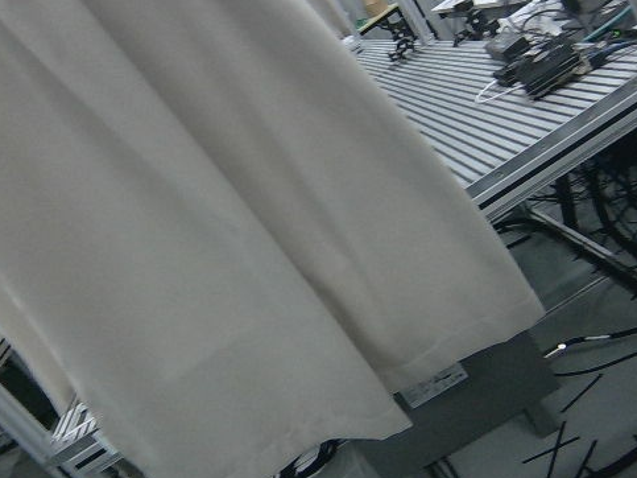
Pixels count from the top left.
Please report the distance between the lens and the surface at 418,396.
1303 mm
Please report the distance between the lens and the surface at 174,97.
828 mm
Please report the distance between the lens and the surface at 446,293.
946 mm
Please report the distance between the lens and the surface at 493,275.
933 mm
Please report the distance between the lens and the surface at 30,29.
721 mm
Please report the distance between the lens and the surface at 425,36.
2019 mm
